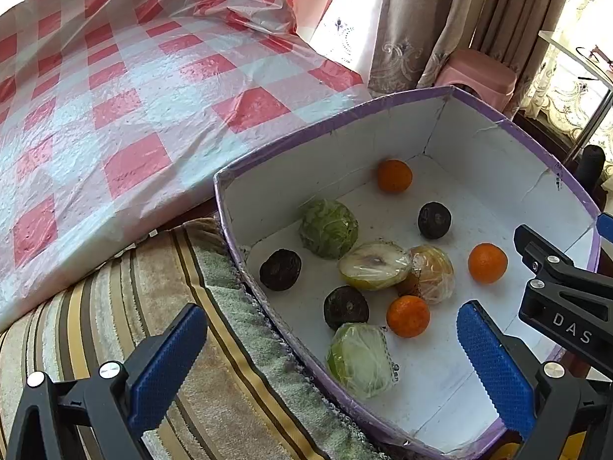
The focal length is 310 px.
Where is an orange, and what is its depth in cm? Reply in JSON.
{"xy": [408, 313], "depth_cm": 24.6}
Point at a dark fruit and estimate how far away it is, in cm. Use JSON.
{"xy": [279, 273], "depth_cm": 26.5}
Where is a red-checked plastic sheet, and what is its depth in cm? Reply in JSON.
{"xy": [91, 114], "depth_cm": 24.4}
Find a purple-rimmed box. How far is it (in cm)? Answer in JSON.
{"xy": [469, 159], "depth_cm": 36.2}
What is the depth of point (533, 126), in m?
1.38
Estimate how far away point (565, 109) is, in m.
1.26
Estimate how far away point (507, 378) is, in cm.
6.6
